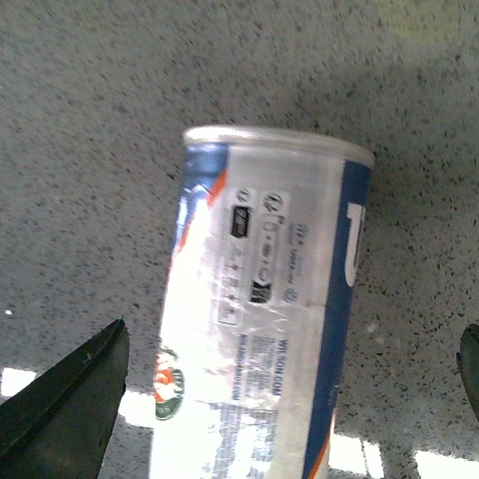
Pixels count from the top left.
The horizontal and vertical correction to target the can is 2 millimeters left and 17 millimeters up.
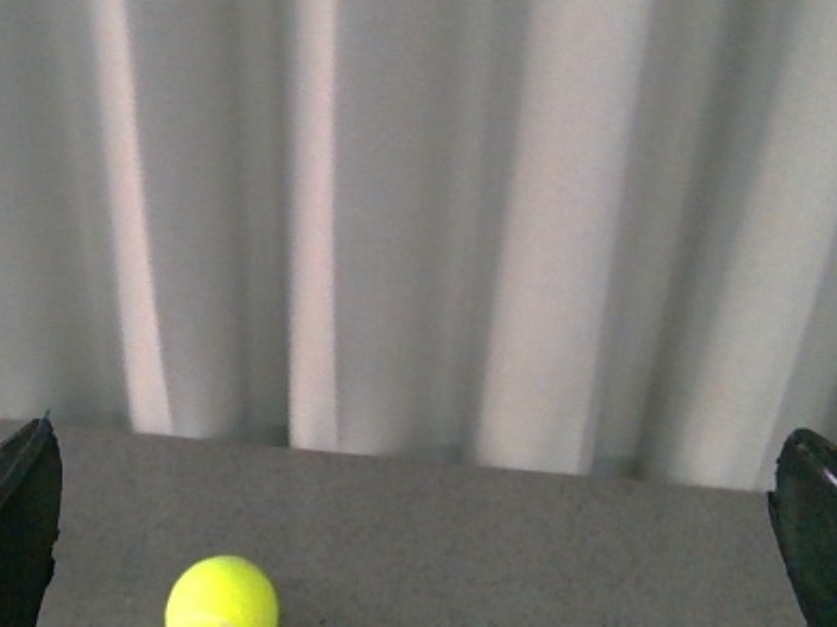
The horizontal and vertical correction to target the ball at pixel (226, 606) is 71 millimeters left and 356 millimeters down.
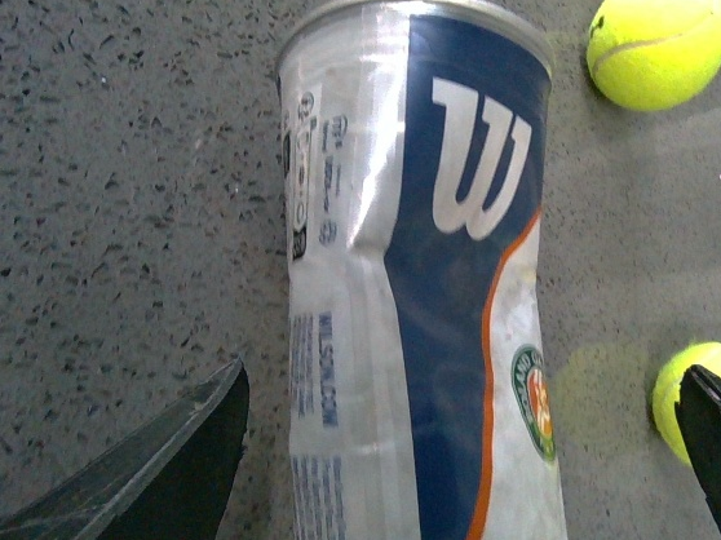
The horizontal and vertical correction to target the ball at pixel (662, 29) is 97 millimeters right and 47 millimeters up.
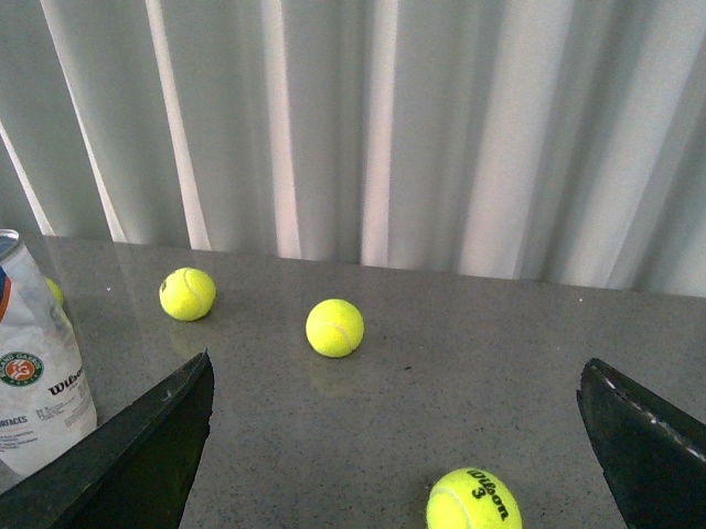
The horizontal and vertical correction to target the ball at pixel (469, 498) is 71 millimeters right and 214 millimeters down.
